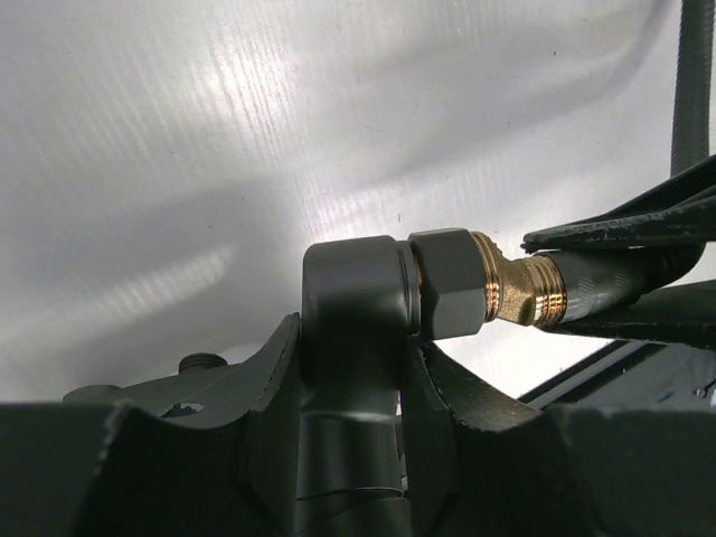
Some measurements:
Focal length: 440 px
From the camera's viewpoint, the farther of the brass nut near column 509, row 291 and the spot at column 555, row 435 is the brass nut near column 509, row 291.
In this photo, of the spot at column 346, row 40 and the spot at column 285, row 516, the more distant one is the spot at column 346, row 40.
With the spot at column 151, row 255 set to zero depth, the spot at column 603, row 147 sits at 69 millimeters.
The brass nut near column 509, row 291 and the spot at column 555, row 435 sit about 81 millimeters from each other.
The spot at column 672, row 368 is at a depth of 372 millimeters.
